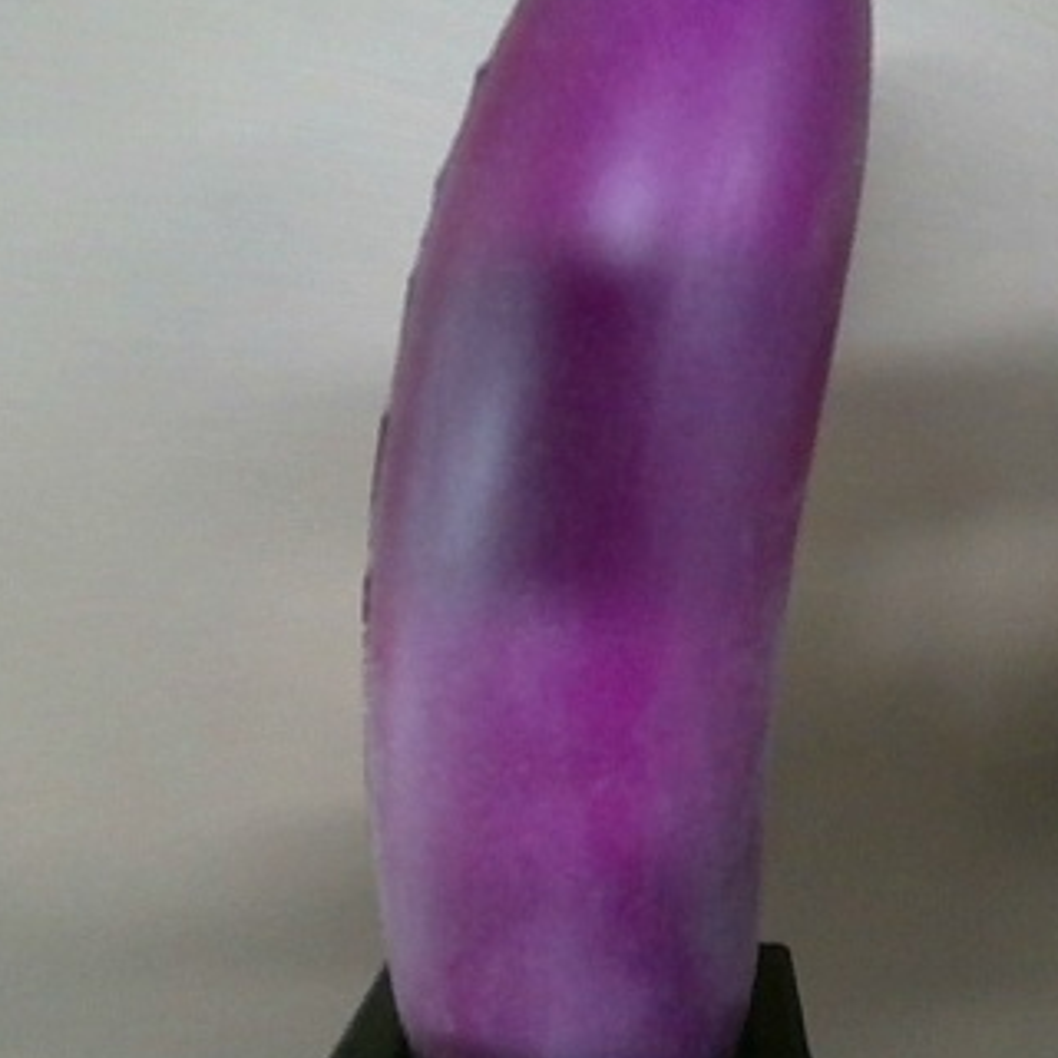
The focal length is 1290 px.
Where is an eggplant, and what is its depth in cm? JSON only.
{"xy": [626, 292], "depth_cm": 8.7}
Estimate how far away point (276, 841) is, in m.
0.221
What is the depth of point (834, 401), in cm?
19.8
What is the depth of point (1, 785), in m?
0.223
